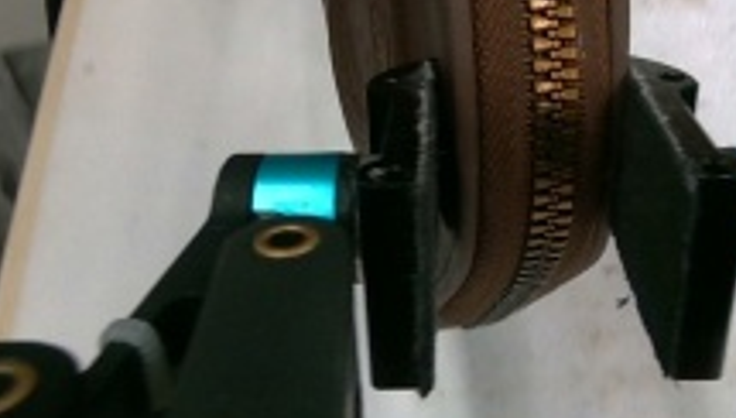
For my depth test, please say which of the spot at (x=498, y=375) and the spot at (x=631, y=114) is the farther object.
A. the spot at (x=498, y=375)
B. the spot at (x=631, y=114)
A. the spot at (x=498, y=375)
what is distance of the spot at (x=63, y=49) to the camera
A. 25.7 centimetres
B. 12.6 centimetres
A. 25.7 centimetres
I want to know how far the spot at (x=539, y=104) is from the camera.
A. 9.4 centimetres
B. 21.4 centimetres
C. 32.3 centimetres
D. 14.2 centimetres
A. 9.4 centimetres
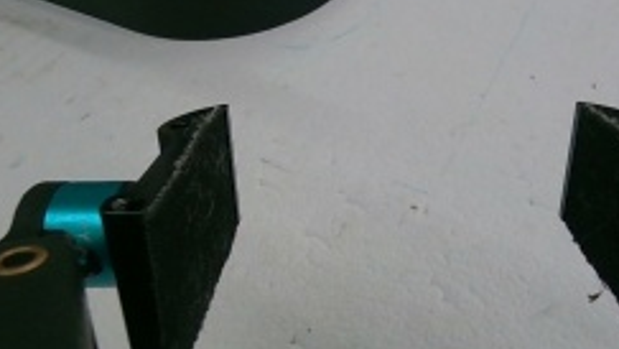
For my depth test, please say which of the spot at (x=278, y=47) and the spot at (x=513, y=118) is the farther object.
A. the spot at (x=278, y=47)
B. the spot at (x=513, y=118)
A. the spot at (x=278, y=47)
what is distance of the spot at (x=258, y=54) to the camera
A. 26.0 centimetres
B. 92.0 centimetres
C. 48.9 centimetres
A. 26.0 centimetres
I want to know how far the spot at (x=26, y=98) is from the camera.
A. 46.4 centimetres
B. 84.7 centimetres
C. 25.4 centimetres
C. 25.4 centimetres
